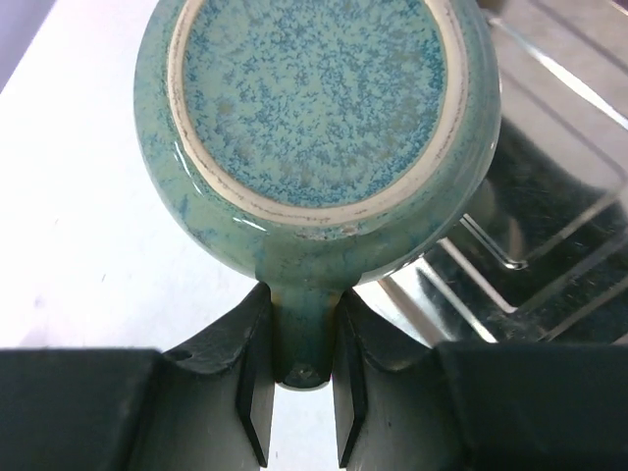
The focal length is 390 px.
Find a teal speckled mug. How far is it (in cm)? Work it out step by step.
Pixel: (317, 132)
Endpoints: (161, 194), (470, 194)
Apparent size = 470 - 161 = 309 px
Real size ≈ 8.4 cm
Depth = focal length × real size / apparent size = 390 × 8.4 / 309 = 10.6 cm
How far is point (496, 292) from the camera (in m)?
0.260
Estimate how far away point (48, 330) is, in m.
0.454
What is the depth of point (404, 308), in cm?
28.4
